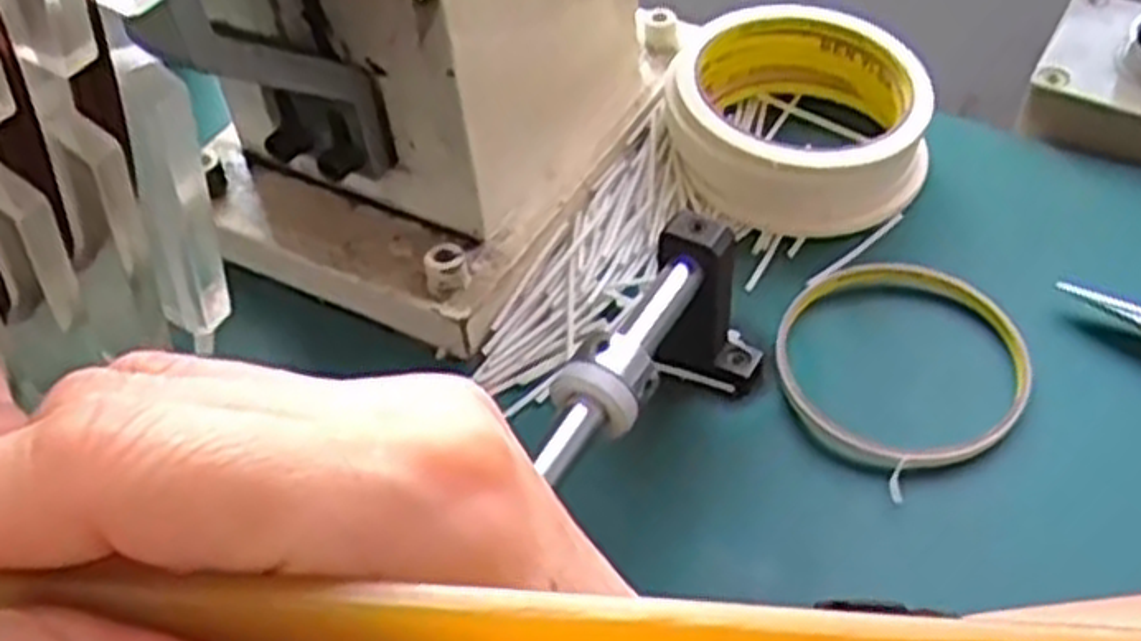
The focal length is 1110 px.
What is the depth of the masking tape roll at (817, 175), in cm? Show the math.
Endpoints: (666, 120), (931, 120)
Physical size ≈ 9.7 cm
Size in the image = 931 - 666 = 265 px
Distance = focal length × physical size / size in the image = 1110 × 9.7 / 265 = 40.6 cm
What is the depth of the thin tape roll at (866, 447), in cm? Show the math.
Endpoints: (812, 280), (985, 453)
Physical size ≈ 7.9 cm
Size in the image = √((985 - 812)² + (453 - 280)²) = 245 px
Distance = focal length × physical size / size in the image = 1110 × 7.9 / 245 = 35.8 cm
